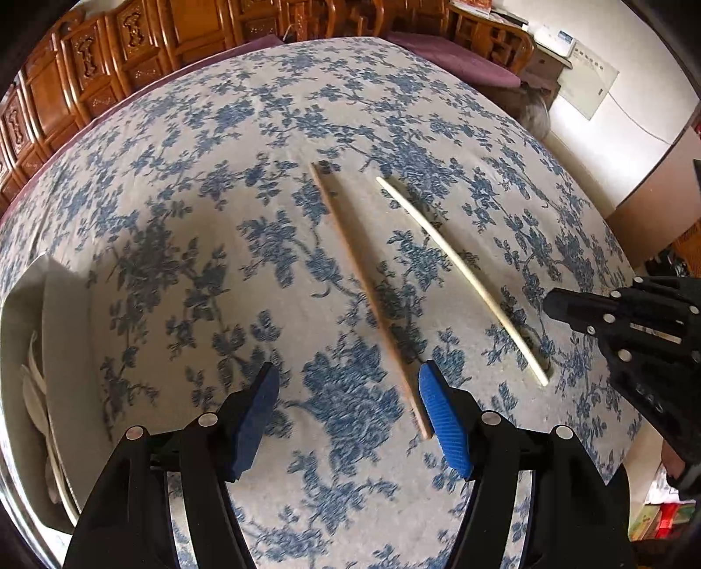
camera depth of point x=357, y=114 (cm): 23
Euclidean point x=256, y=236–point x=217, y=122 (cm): 18
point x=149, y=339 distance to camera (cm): 14
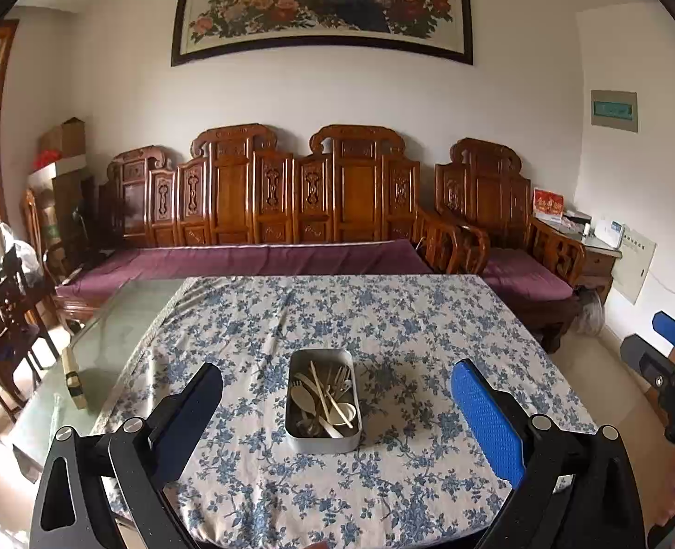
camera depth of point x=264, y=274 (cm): 121
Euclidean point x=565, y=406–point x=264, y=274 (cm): 117
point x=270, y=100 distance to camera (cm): 136
